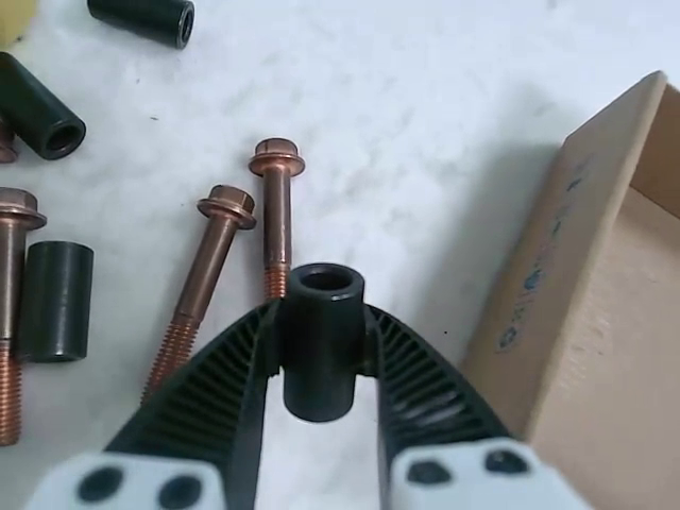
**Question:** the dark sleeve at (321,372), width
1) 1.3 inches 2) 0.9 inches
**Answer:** 2)

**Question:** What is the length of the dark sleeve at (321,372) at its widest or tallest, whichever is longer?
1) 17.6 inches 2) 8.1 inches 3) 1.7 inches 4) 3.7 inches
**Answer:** 3)

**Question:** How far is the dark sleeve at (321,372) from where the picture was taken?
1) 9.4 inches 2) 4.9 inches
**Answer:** 2)

